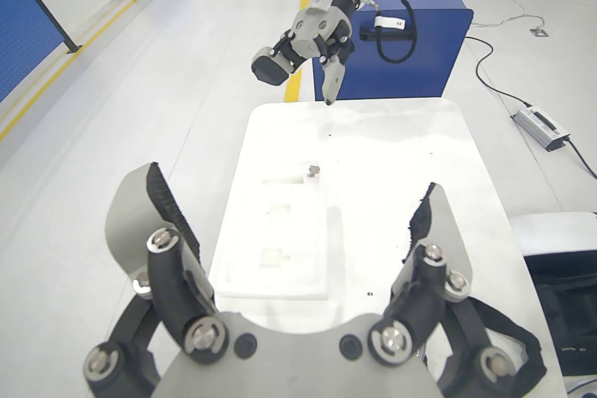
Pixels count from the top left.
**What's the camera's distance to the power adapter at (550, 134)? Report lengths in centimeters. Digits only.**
123.1

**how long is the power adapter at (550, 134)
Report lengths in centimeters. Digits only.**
28.2

